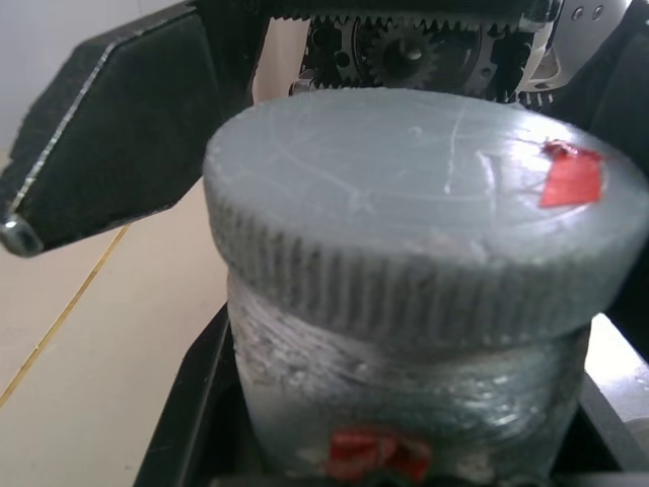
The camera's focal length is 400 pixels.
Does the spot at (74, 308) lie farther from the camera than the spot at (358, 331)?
yes
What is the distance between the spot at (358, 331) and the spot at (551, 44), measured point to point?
7.7 cm
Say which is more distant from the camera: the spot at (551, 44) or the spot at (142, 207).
the spot at (551, 44)
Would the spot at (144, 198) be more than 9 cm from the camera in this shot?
no
